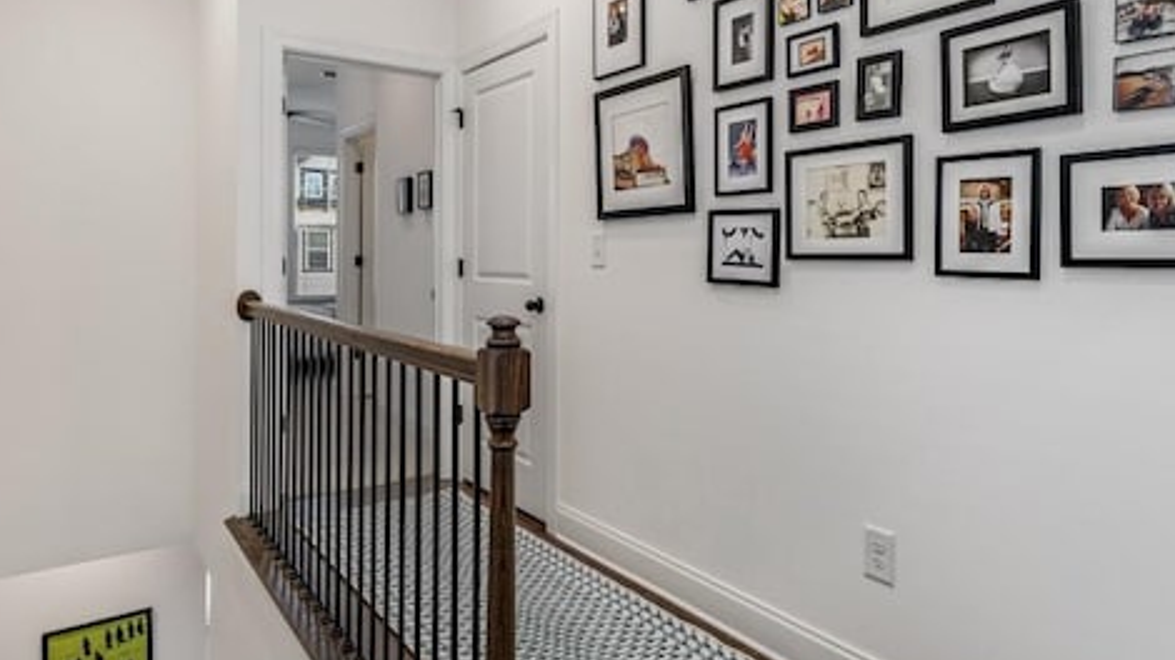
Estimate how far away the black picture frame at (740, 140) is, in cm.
227.0
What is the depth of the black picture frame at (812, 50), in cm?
206.1
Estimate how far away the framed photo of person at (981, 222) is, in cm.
169.2
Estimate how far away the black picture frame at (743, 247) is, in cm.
227.5
